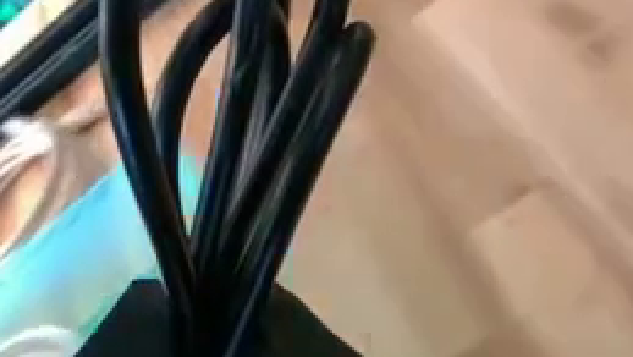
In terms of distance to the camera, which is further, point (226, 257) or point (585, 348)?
point (585, 348)

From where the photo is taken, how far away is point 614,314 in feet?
1.08

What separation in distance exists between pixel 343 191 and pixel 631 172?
5.36 inches

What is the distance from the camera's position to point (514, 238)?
36.8cm

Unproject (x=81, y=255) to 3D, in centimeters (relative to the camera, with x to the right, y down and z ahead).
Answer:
(-13.6, 4.5, 44.6)

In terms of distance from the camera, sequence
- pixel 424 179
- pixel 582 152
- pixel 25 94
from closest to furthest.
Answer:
pixel 582 152 → pixel 424 179 → pixel 25 94

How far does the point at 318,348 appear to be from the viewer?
0.09 metres

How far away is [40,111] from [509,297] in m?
0.45

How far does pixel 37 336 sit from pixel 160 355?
393 mm

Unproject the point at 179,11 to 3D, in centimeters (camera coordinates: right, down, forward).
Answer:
(-10.9, -13.3, 62.4)

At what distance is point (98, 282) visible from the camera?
463mm

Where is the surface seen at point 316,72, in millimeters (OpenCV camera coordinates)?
(0, -13, 98)

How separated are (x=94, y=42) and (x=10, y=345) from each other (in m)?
0.30

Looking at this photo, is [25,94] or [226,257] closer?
[226,257]

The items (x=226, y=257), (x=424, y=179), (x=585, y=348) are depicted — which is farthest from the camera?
(x=424, y=179)

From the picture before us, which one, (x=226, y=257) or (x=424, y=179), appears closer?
(x=226, y=257)

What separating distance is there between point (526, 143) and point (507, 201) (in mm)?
31

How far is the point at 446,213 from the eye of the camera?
393 mm

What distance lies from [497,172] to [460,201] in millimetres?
21

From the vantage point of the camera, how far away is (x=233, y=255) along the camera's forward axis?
98 mm

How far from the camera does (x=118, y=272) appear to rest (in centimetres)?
46.5

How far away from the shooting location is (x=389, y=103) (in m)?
0.45

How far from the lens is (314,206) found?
438 mm
